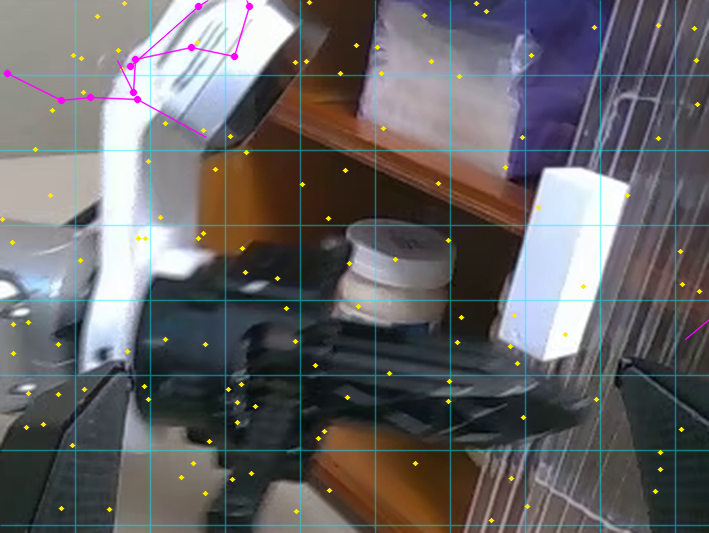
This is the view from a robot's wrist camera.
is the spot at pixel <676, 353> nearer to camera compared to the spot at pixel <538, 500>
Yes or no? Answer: Yes
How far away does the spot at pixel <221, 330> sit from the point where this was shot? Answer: 20.5 centimetres
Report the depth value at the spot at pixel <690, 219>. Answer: 23.2 centimetres
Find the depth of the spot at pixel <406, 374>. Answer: 20.3 centimetres
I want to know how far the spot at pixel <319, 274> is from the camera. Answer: 21.3 centimetres
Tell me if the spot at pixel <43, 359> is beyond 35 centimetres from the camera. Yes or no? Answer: No
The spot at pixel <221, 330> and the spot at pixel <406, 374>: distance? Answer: 4.6 centimetres
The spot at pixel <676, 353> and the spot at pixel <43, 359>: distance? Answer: 17.7 centimetres
